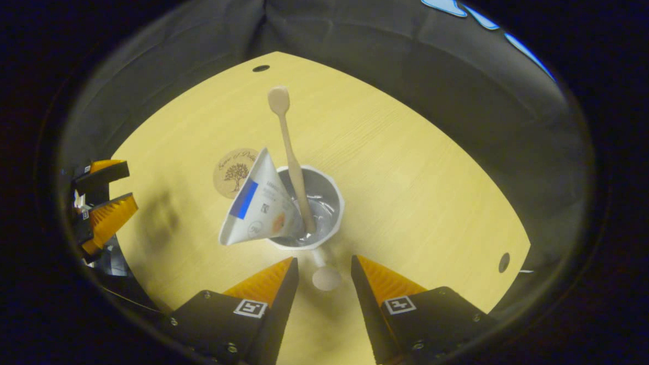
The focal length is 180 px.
I need to know: is the spot at pixel column 443, row 231 nearer the camera than the spot at pixel column 329, row 128 is? Yes or no?
=> Yes
distance from camera to the table seen at column 421, row 190? Give it in inches.
=> 10.1
How far back from the lens is the spot at pixel column 364, row 164? Give it in inches.
=> 11.0
If you stretched a string from the table seen at column 421, row 190 straight to the spot at pixel column 443, row 231, how long would it be? Give it in inches.
=> 3.2
So is the spot at pixel column 407, row 237 further from the camera than 16 inches, would you say? Yes or no?
=> No
How distant is the spot at pixel column 297, row 129 from the spot at pixel column 440, row 142? Give it in inches.
=> 11.3
